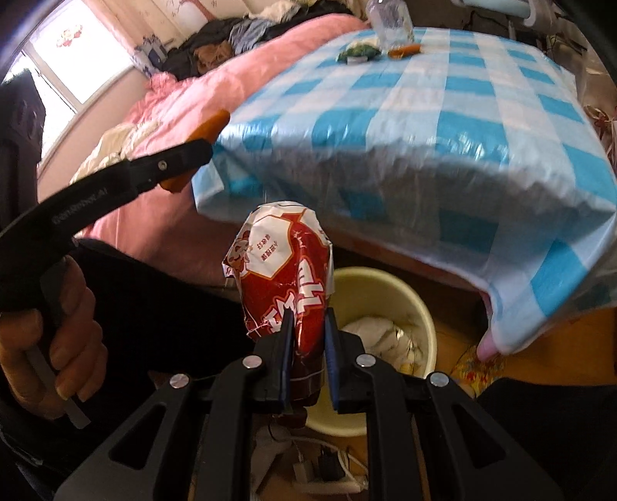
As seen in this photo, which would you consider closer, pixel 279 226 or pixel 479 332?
pixel 279 226

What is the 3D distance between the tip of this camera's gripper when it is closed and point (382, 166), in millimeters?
123

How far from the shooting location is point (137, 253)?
0.267 meters

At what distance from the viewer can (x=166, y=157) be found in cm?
10.0

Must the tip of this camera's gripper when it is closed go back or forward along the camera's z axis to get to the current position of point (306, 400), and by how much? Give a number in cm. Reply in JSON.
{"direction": "back", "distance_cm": 2.6}

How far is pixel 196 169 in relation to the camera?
0.414ft

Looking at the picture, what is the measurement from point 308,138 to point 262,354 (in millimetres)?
178

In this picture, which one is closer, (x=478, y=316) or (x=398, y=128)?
(x=398, y=128)

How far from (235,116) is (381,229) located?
259mm

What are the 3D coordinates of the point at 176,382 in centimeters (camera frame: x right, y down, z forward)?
(-4.2, 4.0, 6.0)

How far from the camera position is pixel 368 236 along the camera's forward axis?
0.283 m

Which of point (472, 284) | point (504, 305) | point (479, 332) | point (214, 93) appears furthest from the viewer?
point (479, 332)

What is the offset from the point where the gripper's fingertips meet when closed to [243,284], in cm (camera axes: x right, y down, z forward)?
(-3.8, -2.2, 0.3)

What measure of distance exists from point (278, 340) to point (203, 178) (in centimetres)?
27.0

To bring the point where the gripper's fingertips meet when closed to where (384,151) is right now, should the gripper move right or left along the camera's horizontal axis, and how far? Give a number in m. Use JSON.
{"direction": "right", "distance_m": 0.054}

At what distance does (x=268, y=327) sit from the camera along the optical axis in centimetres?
12.5

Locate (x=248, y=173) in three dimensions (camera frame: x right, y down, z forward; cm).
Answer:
(-8.2, -11.8, 30.4)

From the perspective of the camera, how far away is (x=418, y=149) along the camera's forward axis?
13.5cm

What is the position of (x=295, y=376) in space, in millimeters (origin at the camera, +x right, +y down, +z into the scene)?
(-6, 53, 98)

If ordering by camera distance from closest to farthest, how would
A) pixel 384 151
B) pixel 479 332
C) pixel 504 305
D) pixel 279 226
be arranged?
1. pixel 279 226
2. pixel 384 151
3. pixel 504 305
4. pixel 479 332

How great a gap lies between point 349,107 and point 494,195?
0.476 ft

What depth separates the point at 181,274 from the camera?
333 mm

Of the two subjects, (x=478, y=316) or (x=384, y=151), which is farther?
(x=478, y=316)

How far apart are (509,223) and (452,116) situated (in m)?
0.090

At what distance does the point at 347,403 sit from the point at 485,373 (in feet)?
1.382

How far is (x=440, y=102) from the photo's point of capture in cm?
14.3

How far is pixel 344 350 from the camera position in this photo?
0.081 m
